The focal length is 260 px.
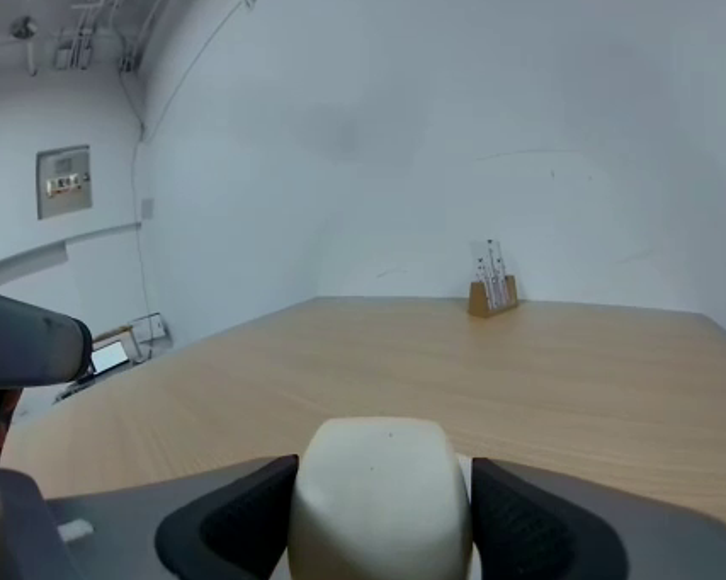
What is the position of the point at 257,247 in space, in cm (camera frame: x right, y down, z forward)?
(-39.6, -16.6, 95.9)

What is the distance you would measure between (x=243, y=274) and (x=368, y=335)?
0.842 m

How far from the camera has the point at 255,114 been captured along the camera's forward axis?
833 mm

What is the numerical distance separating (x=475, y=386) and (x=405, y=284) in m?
0.413

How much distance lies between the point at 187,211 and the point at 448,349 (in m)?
1.563

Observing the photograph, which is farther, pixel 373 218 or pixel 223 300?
pixel 223 300

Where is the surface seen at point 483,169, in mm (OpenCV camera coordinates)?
(230, -246, 467)

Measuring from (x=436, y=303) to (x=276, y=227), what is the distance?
61.4 cm

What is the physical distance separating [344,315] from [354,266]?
19.9 cm

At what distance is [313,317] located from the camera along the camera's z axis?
57.3 centimetres

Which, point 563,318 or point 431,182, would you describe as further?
point 431,182

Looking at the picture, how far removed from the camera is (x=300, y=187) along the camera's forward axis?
2.518ft

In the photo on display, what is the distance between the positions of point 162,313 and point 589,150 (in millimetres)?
2756

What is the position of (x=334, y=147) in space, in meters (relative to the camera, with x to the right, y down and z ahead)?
(-0.080, -0.382, 0.667)

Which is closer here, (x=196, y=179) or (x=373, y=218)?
(x=373, y=218)

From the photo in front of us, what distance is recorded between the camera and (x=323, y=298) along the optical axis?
75.3cm

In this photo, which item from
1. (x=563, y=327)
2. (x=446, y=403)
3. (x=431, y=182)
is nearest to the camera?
(x=446, y=403)

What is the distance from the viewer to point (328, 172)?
693 mm

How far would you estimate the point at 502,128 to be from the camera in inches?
16.86

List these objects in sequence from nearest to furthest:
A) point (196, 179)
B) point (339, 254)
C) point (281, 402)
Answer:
1. point (281, 402)
2. point (339, 254)
3. point (196, 179)

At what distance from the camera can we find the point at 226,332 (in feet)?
1.868

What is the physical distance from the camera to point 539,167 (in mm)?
403

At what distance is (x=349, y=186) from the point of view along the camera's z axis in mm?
663
